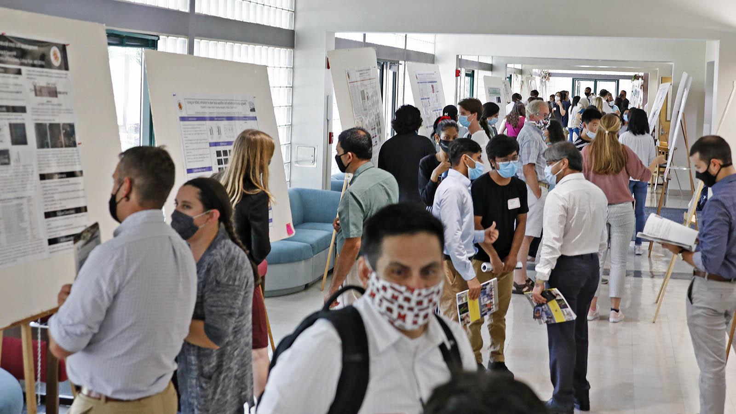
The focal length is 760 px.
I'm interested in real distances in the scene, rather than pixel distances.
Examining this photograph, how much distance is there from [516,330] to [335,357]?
211 inches

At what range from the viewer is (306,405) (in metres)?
1.59

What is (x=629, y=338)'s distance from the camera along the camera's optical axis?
258 inches

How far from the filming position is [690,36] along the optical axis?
9039 millimetres

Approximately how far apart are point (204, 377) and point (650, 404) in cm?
326

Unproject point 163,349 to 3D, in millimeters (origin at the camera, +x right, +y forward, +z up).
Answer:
(-704, 2598, -489)

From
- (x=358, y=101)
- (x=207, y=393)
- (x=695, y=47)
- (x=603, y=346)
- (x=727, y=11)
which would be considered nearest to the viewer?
(x=207, y=393)

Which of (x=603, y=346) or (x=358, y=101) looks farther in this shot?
(x=358, y=101)

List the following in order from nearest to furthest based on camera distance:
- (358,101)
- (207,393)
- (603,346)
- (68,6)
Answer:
(207,393)
(68,6)
(603,346)
(358,101)

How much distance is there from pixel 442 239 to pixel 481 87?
1894cm

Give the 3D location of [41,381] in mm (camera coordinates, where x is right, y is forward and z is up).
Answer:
(-2100, 4859, -1122)

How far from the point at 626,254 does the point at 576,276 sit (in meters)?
2.51

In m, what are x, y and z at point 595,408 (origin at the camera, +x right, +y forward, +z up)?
(1.50, 4.98, -1.33)

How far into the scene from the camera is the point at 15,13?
316 centimetres

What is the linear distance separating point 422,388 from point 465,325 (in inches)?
136

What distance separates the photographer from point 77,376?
2582 mm

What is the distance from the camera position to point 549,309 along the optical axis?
4.50m

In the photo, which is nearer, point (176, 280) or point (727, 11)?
point (176, 280)

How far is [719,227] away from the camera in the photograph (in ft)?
13.3

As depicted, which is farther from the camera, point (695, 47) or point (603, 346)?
point (695, 47)

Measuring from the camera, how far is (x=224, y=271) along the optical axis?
3078mm

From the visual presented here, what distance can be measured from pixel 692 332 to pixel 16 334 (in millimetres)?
4057

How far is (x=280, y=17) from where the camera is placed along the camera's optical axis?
891cm
